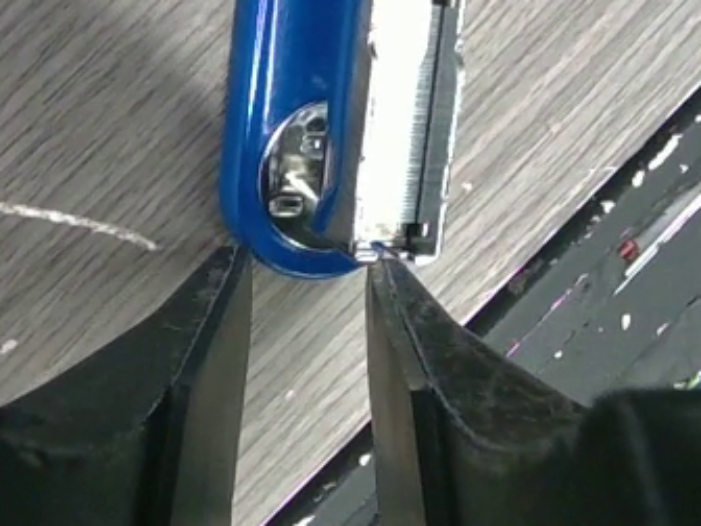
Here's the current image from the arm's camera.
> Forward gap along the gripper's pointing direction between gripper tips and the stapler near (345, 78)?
1.6 cm
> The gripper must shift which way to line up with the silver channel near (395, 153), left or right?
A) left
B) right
B
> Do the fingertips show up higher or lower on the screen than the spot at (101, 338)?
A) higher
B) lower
A
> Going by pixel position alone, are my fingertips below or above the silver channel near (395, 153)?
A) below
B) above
A
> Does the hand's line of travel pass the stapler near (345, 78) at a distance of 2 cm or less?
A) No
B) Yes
A
